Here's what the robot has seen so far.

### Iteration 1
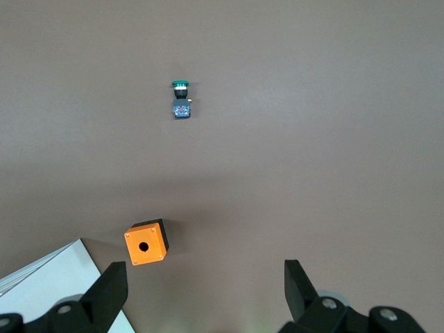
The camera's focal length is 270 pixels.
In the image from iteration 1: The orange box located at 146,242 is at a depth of 59.6 centimeters.
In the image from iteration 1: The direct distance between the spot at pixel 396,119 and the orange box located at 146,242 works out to 62.5 centimeters.

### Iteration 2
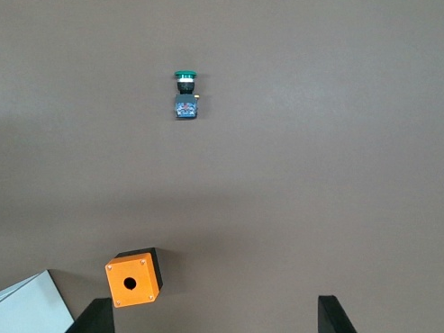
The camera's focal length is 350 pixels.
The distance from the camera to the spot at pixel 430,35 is 58.0 centimeters.
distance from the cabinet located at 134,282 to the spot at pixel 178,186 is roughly 18.2 centimeters

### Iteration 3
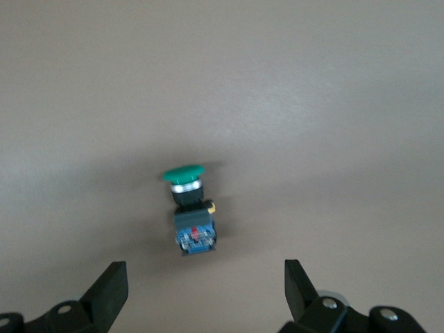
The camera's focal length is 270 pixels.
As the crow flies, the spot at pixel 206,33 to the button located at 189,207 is 16.4 centimeters.

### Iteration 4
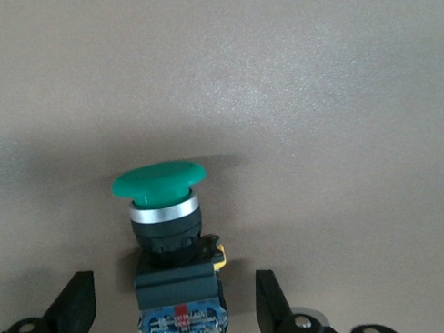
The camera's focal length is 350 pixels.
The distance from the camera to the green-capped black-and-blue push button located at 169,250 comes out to 14.3 centimeters.

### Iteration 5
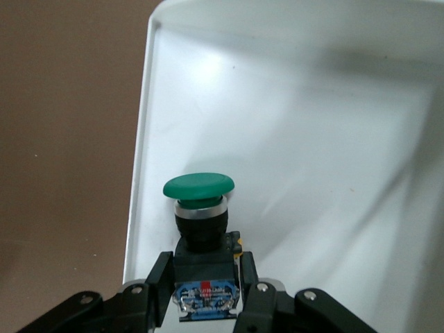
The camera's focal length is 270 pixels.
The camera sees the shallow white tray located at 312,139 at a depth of 19.6 centimeters.
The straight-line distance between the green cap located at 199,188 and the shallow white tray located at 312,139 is 9.9 centimeters.
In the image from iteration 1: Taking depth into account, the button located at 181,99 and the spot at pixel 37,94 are 34.2 centimeters apart.
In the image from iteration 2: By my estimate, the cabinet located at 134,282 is 60.8 centimeters from the camera.

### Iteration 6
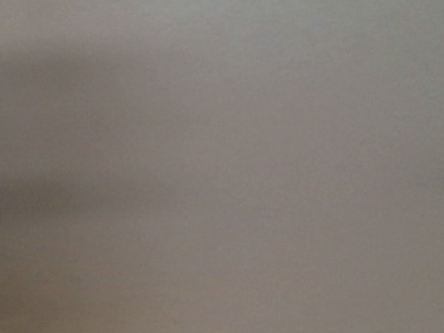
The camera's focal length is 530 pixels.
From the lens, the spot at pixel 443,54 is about 51.0 centimeters away.
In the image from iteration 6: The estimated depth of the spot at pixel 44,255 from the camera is 49.7 centimeters.
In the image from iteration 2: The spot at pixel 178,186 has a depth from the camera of 63.8 centimeters.
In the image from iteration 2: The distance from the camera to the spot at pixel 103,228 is 65.6 centimeters.
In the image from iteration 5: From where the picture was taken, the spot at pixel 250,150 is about 19.6 centimeters away.
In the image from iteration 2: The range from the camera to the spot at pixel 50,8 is 62.6 centimeters.
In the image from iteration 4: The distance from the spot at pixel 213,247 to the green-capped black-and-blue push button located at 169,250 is 2.1 centimeters.
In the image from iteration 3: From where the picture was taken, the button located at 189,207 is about 24.9 centimeters away.
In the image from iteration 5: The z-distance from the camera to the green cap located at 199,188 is 14.4 centimeters.
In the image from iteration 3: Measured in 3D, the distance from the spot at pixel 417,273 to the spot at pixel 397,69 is 21.4 centimeters.
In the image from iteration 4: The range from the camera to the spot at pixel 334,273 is 17.5 centimeters.
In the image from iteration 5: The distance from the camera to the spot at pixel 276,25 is 17.7 centimeters.
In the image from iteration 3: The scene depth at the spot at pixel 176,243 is 27.2 centimeters.
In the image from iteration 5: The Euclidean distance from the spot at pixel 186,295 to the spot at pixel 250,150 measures 10.4 centimeters.
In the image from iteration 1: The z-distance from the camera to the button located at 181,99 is 58.4 centimeters.
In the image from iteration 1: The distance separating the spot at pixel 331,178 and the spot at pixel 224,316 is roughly 43.6 centimeters.
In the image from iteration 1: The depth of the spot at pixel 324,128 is 60.7 centimeters.
